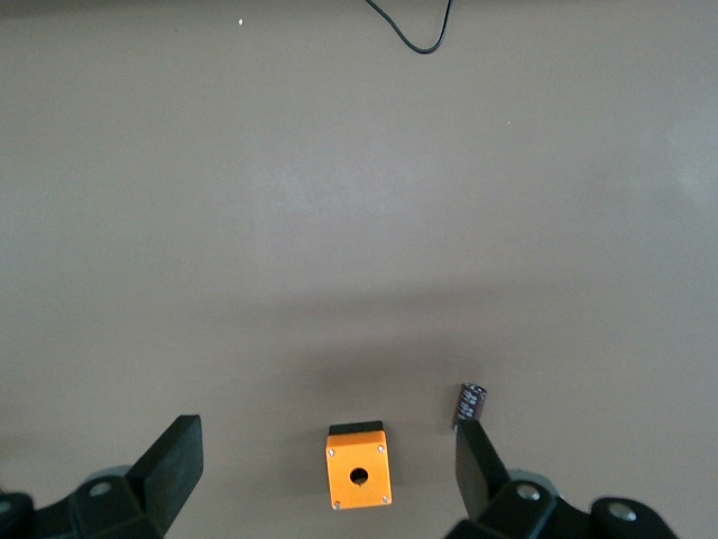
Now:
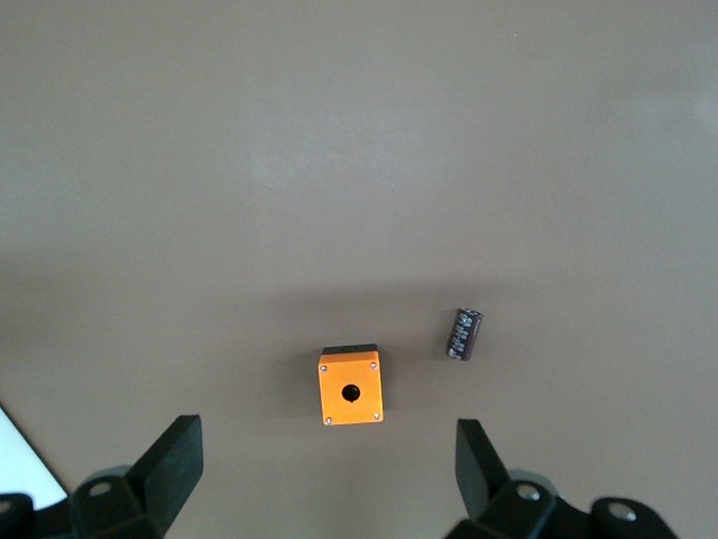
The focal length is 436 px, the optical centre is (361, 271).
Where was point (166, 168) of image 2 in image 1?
[172, 254]
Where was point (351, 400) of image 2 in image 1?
[359, 483]
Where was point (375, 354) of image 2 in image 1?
[381, 434]
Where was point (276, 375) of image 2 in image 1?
[282, 454]
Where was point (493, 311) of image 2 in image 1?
[496, 384]
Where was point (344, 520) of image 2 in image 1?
out of view
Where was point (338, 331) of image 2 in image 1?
[344, 409]
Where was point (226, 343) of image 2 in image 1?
[232, 423]
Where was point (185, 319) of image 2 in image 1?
[191, 401]
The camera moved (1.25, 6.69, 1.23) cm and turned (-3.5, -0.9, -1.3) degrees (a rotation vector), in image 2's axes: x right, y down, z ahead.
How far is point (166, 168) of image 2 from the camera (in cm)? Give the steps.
In image 1: (172, 254)
Lens distortion: small
With the camera's turn undone = (172, 254) rotated by (3.5, 0.9, 1.3) degrees = (180, 223)
Disparity in y = 223 - 168 = 55 px
Pixels from centre = 223 - 271 = -48 px
Depth = (focal length · move down - pixels from centre · move ahead) / disparity = (436 · 6.69 - (-48) · 1.23) / 55 = (2916.84 - (-59.04)) / 55 = 2975.88 / 55 = 54.1 cm
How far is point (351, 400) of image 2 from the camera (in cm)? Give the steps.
In image 1: (359, 483)
Lens distortion: small
With the camera's turn undone = (359, 483) rotated by (3.5, 0.9, 1.3) degrees = (361, 451)
Disparity in y = 451 - 400 = 51 px
Pixels from centre = 451 - 271 = 180 px
Depth = (focal length · move down - pixels from centre · move ahead) / disparity = (436 · 6.69 - 180 · 1.23) / 51 = (2916.84 - 221.4) / 51 = 2695.44 / 51 = 52.9 cm
